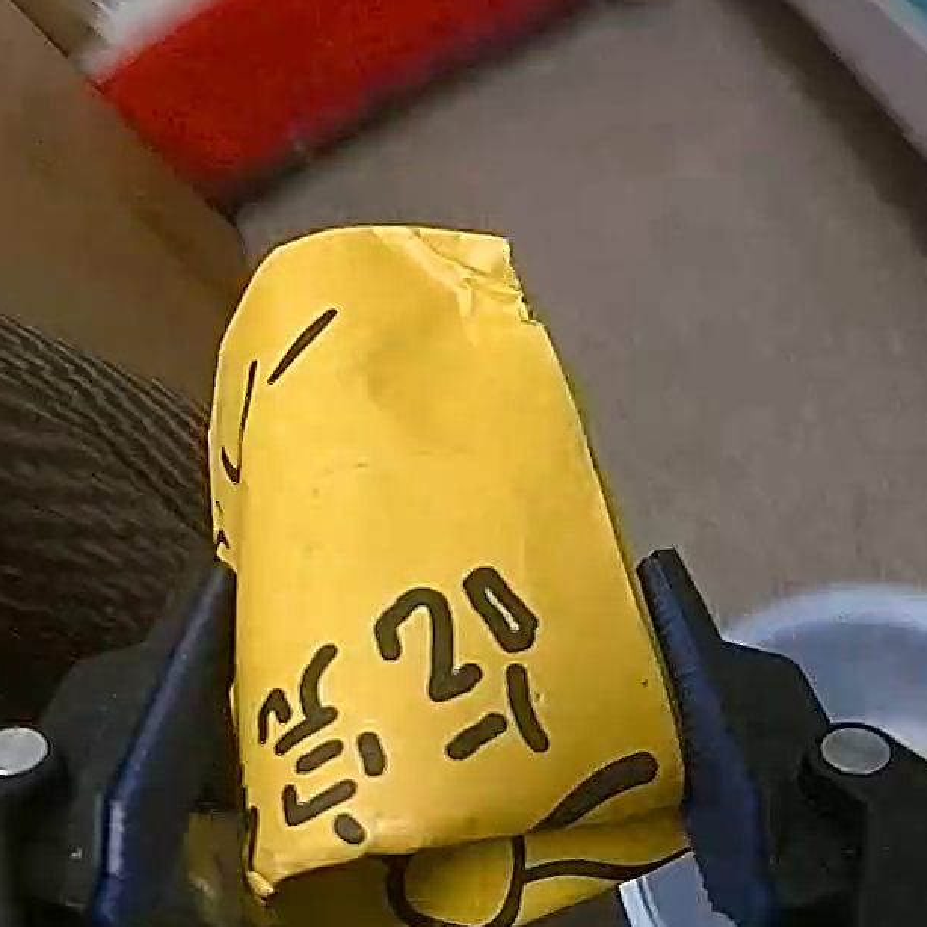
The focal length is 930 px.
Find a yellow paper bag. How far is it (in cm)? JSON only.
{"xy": [450, 705], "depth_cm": 8.6}
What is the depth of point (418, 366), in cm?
11.7
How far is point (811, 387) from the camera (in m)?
0.860
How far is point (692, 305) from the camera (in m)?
0.985
